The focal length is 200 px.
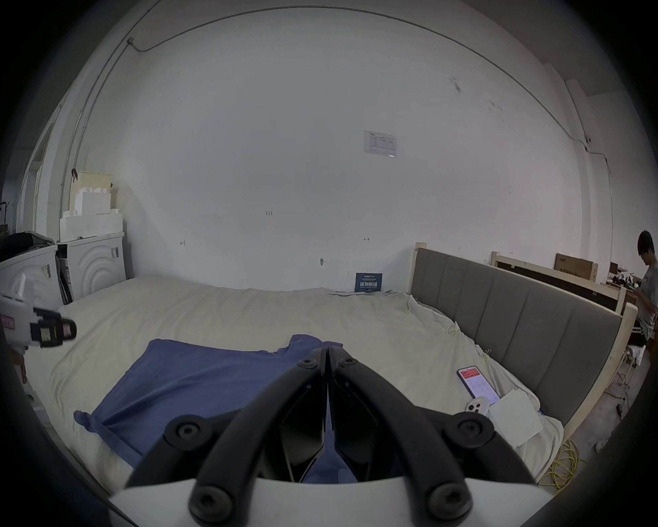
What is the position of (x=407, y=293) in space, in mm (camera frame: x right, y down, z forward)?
(529, 203, 1252)

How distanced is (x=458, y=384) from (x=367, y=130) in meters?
1.36

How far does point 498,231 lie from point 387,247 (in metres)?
1.08

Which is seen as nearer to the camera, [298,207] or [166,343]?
[166,343]

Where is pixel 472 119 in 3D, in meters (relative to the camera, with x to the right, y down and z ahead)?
(1.196, -1.199, 1.060)

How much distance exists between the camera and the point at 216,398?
0.34 meters

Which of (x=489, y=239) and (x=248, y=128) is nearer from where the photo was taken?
(x=248, y=128)

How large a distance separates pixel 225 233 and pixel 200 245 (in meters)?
0.21

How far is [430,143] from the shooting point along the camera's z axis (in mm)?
1100

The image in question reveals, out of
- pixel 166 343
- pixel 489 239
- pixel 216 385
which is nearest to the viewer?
pixel 216 385

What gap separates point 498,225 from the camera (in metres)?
1.25

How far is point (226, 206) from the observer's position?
1.10 metres

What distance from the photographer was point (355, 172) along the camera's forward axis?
1.12 meters

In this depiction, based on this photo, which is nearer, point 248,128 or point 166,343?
point 166,343

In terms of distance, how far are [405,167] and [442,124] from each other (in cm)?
54.1

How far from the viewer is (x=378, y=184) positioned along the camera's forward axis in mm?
1142

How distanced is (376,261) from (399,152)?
0.74 metres

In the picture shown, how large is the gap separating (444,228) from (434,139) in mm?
654

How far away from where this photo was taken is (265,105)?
98.3 centimetres

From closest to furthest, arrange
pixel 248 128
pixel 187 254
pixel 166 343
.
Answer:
1. pixel 166 343
2. pixel 248 128
3. pixel 187 254

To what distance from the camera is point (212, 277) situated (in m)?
1.18

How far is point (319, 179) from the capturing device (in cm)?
111.5

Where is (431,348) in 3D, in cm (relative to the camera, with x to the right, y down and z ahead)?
(35.0, 29.0, 58.0)
